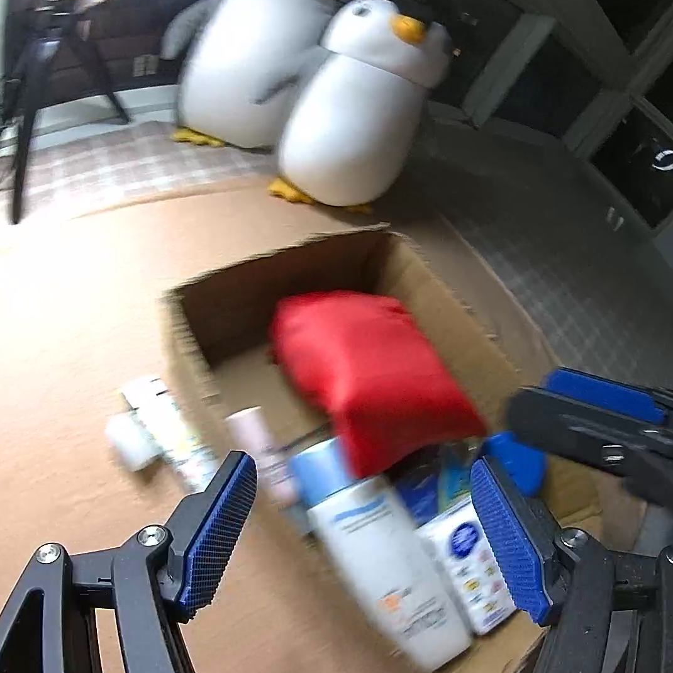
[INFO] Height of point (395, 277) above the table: 0.040 metres
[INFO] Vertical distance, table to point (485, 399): 0.033 metres
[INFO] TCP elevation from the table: 0.103 metres
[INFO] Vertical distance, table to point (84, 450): 0.000 metres
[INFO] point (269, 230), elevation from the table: 0.000 metres
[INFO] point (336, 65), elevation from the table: 0.140 metres
